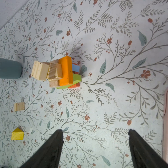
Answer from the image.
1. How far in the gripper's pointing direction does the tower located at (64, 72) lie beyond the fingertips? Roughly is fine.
About 0.13 meters, forward only.
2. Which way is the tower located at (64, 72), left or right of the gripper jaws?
The answer is left.
